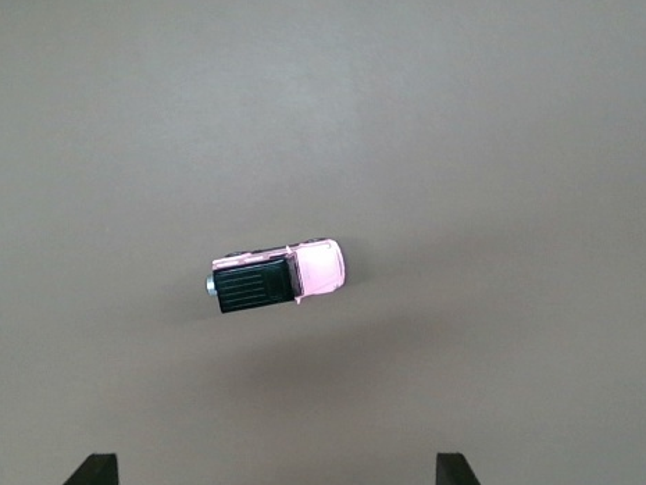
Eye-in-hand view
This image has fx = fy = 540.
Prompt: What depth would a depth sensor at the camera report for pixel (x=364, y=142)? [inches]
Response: 20.8

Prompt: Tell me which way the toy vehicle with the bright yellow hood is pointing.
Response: The toy vehicle's hood is pink, not yellow, and it points to the right.

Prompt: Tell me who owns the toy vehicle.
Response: Can't tell from the photo

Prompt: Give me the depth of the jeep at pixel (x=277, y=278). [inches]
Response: 19.6

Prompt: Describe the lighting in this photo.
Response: Soft and uneven, with faint shadows

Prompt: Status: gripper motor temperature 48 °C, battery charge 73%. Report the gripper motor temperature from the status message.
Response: The gripper motor temperature is 48 °C.

